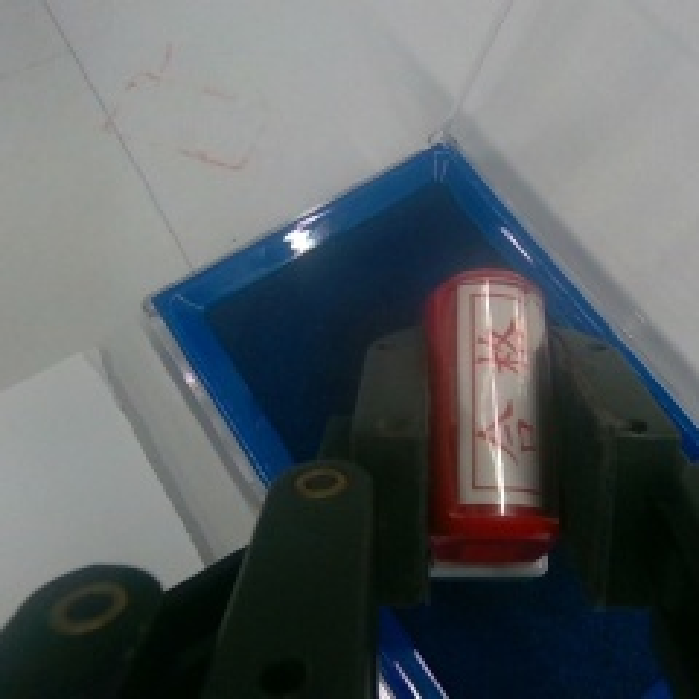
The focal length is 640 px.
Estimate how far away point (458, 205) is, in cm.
15.7
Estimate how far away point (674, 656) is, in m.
0.070
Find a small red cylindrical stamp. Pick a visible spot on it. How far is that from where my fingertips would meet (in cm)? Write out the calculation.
Where the fingertips would meet: at (480, 385), depth ≈ 11.2 cm
Small red cylindrical stamp: at (493, 502), depth ≈ 8.4 cm
Ahead = object depth - fingertip depth = 8.4 - 11.2 = -2.8 cm
Right of the fingertips ≈ 0.0 cm
Down from the fingertips ≈ 1.4 cm
Total distance = sqrt(ahead^2 + right^2 + down^2) = sqrt((-2.8)^2 + 0.0^2 + 1.4^2) = 3.1 cm
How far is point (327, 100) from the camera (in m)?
0.187
